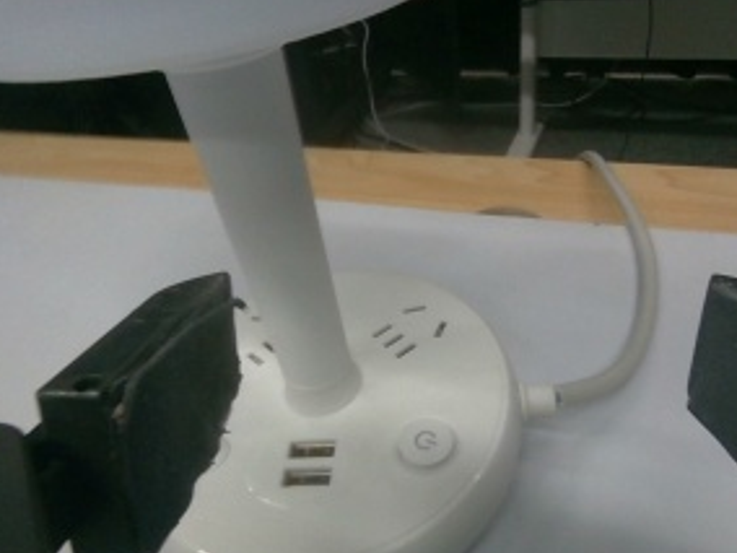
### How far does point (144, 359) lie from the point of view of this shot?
Maybe 7 cm.

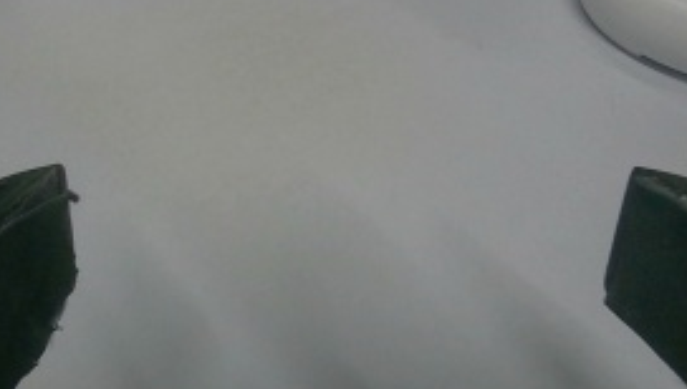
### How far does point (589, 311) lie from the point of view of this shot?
Maybe 16 cm.

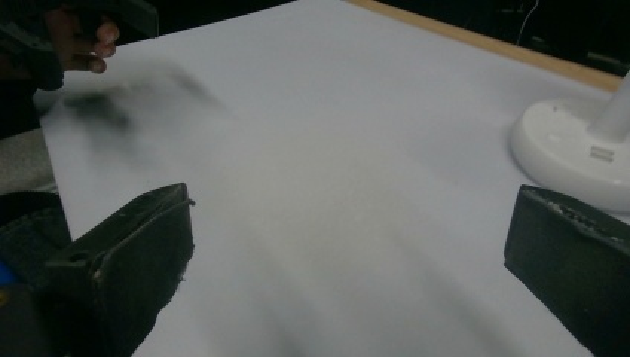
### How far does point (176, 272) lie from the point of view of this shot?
Maybe 8 cm.

